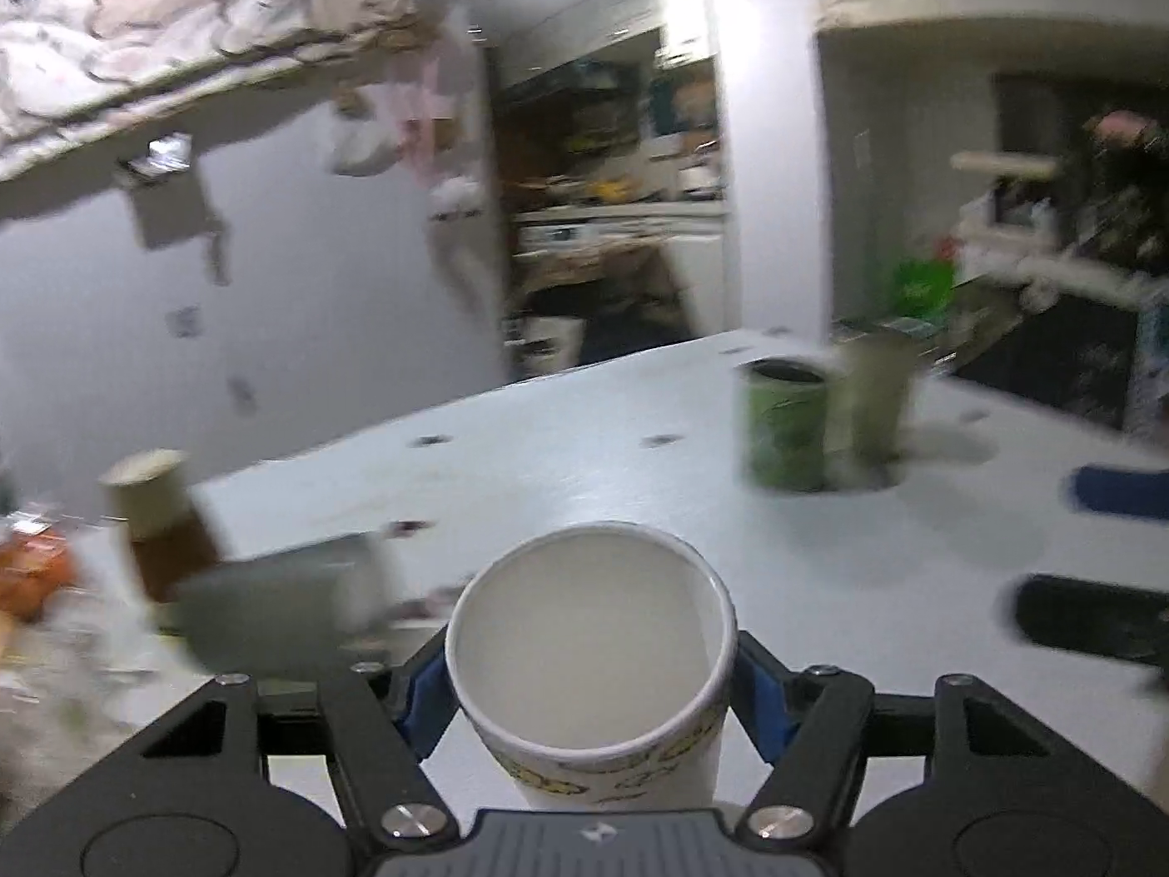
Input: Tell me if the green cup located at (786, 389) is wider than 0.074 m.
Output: No.
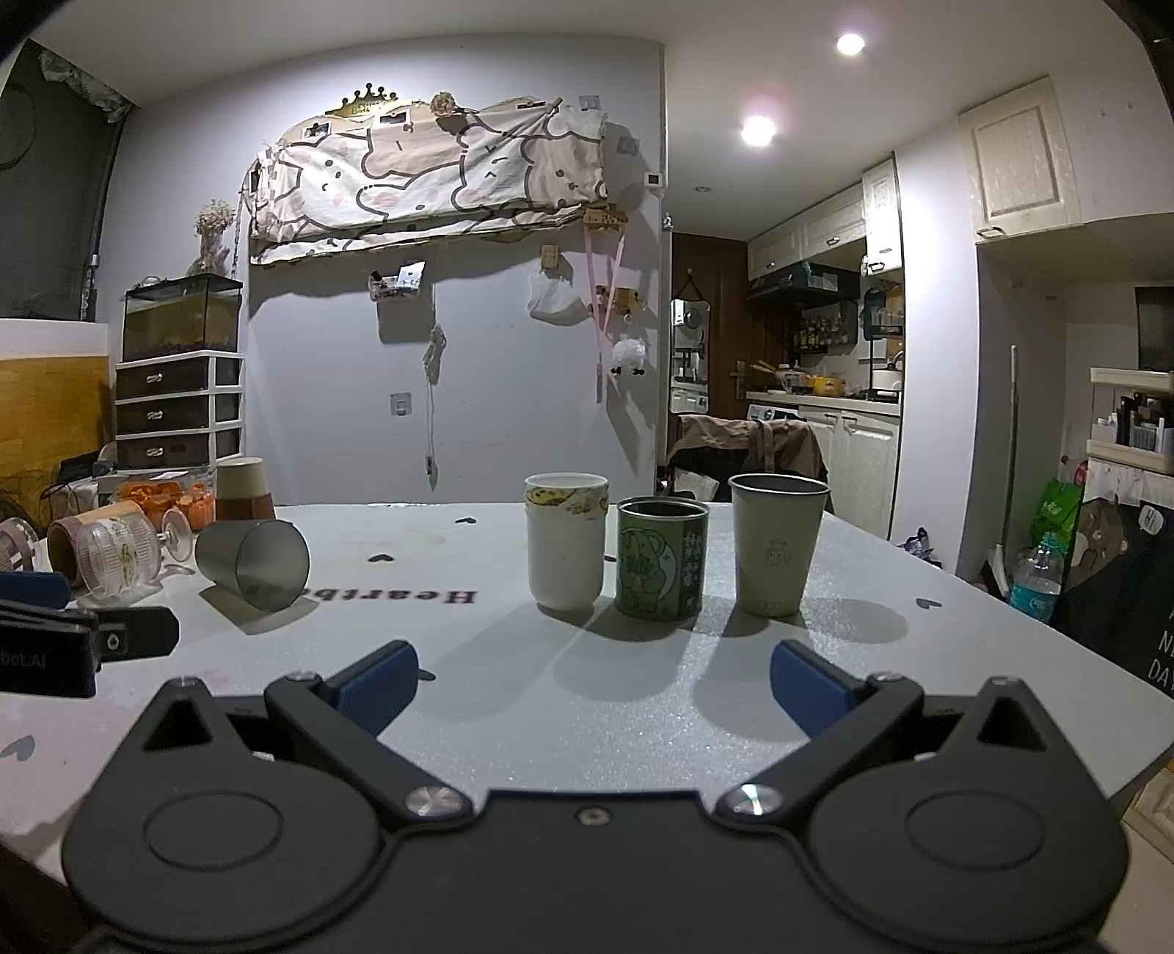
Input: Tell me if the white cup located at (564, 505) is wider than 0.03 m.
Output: Yes.
